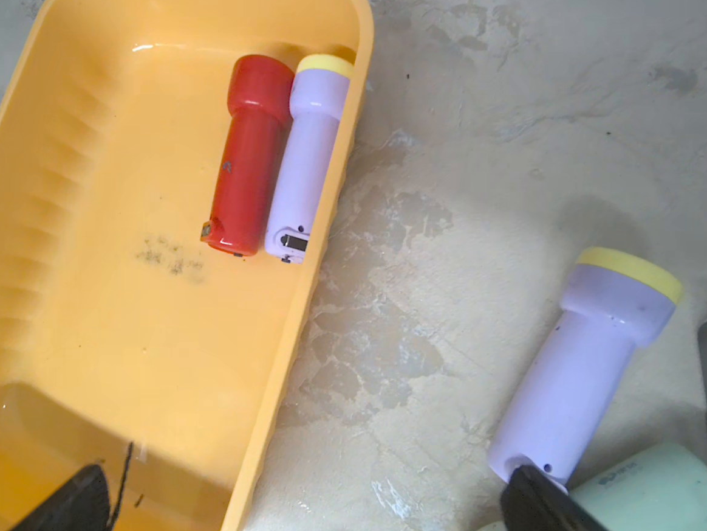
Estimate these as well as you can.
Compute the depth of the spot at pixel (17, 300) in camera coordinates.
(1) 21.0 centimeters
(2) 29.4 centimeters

(2)

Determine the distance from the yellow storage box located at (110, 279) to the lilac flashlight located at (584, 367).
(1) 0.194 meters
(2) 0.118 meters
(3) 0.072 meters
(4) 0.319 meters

(4)

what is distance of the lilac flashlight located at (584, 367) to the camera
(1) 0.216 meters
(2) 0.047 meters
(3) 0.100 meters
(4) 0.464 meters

(1)

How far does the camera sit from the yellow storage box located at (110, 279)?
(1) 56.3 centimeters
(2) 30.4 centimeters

(2)

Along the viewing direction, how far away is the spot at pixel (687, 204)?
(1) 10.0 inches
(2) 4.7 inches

(1)

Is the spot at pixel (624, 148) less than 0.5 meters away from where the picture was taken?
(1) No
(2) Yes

(2)

